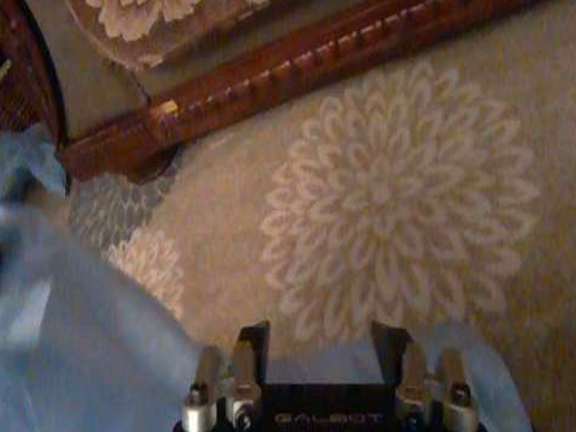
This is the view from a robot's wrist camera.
<question>Estimate the distance that separates point (465, 124) and point (363, 235). Give it in centimetres.</question>
<answer>21 centimetres or so.</answer>
<question>Estimate the distance that separates point (520, 34) and point (89, 172). Give it in centimetres.</question>
<answer>86 centimetres or so.</answer>
<question>Estimate the distance that separates point (371, 126) and point (406, 199). Give it in centimetres.</question>
<answer>14 centimetres or so.</answer>
